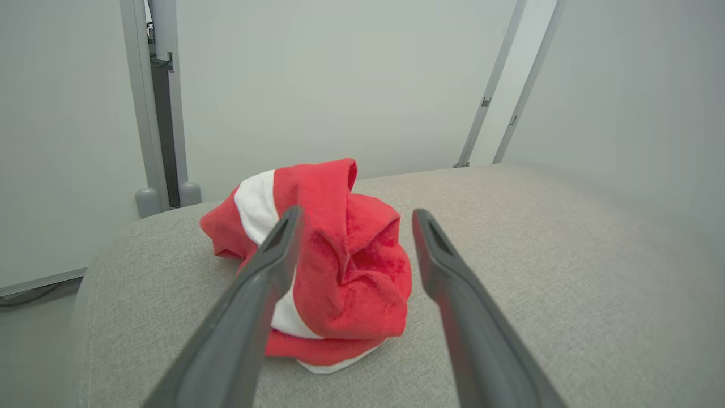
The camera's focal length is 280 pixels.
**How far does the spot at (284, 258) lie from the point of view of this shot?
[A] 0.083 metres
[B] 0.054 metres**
A

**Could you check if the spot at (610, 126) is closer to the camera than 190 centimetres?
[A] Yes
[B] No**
A

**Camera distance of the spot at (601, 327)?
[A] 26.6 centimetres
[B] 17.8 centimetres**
A

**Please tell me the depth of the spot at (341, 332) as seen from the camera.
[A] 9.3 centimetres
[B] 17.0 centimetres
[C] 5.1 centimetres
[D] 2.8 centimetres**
B

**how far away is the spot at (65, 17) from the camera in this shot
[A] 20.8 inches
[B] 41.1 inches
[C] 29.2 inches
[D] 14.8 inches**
D

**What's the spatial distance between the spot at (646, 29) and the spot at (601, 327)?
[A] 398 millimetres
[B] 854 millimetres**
B

